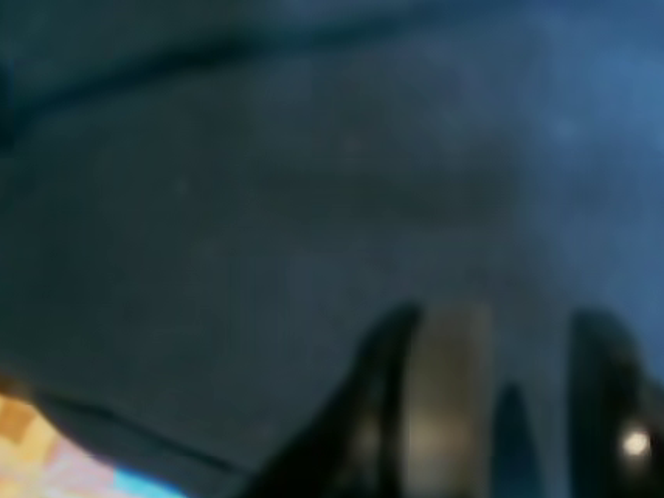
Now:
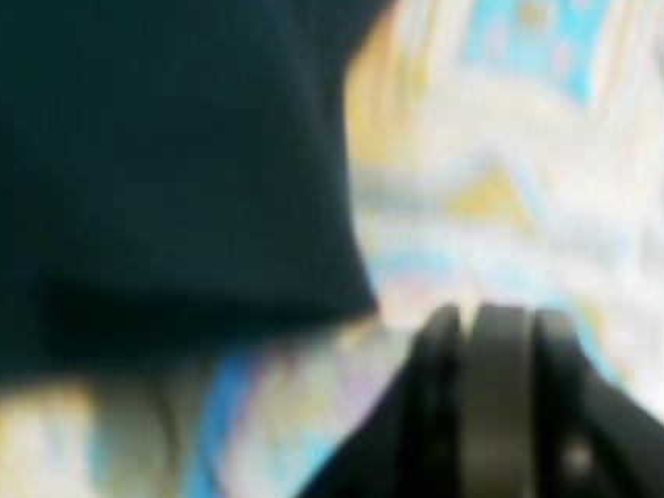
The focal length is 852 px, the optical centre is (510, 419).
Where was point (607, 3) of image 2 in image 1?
out of view
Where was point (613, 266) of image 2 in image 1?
out of view
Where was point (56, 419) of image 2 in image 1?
out of view
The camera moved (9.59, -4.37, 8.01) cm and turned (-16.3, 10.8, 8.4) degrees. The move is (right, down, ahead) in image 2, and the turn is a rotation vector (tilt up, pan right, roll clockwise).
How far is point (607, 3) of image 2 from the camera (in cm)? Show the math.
In image 1: out of view, so can't triangulate
Depth by eye ≈ 16.1 cm
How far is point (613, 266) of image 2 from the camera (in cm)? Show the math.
In image 1: out of view, so can't triangulate
Depth by eye ≈ 17.2 cm
